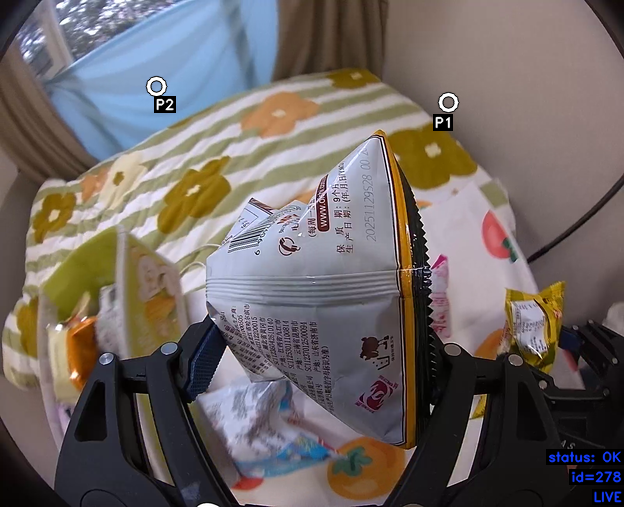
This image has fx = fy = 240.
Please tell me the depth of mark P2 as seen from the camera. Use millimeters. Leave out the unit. 874
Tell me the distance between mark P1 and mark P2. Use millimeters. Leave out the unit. 1404
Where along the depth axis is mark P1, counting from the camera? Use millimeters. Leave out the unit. 730
